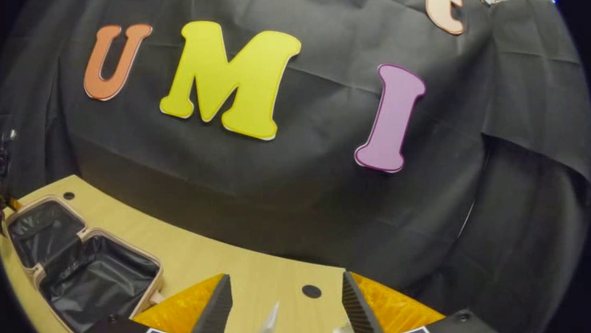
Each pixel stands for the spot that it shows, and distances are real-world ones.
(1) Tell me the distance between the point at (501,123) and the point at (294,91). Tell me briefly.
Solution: Best guess: 77.3 cm.
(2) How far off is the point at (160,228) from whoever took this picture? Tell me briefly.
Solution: 71.7 cm from the camera.
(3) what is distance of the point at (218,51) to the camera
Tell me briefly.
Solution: 69.0 cm from the camera.
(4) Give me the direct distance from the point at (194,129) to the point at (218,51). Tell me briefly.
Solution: Around 27.0 cm, point to point.
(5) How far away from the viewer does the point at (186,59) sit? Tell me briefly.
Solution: I'd estimate 69.1 cm.
